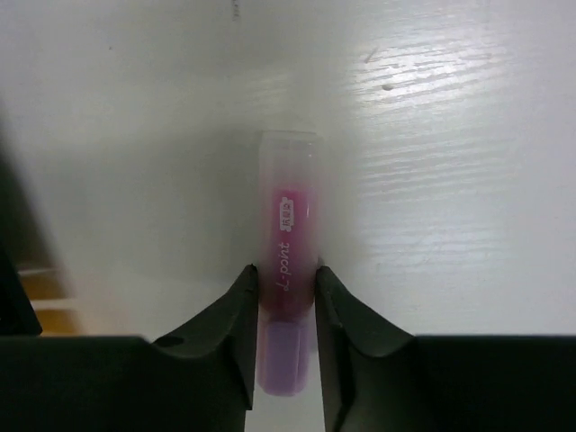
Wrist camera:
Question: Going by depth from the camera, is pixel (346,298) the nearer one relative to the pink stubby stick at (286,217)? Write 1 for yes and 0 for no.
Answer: 1

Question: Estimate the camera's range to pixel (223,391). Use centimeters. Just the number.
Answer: 6.2

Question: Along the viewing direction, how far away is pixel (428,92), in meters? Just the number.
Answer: 0.122

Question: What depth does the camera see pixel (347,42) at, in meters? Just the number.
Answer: 0.117

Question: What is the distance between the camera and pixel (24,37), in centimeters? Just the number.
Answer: 12.1

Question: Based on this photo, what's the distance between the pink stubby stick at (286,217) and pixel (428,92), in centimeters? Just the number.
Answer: 6.6

